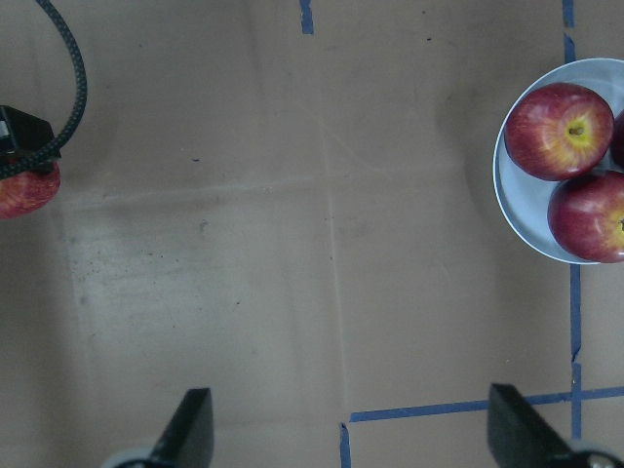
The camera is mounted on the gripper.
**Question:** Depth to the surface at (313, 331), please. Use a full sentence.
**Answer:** In this image, the depth of the surface at (313, 331) is roughly 44.3 cm.

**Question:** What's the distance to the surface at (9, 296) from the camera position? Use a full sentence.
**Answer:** Relative to the camera, the surface at (9, 296) sits at a depth of 43.5 cm.

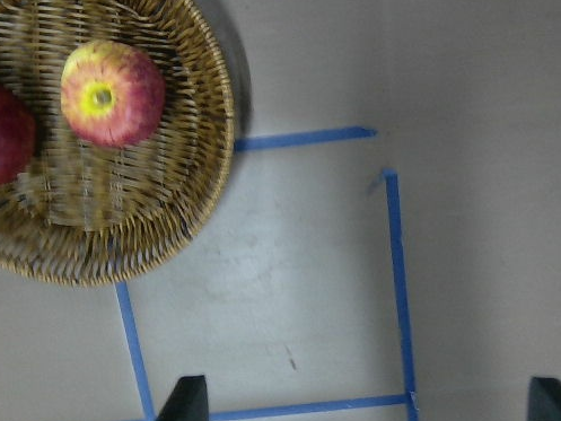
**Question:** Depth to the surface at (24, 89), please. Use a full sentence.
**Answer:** In this image, the depth of the surface at (24, 89) is roughly 41.7 cm.

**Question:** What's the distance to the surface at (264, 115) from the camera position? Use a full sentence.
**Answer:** Relative to the camera, the surface at (264, 115) sits at a depth of 41.5 cm.

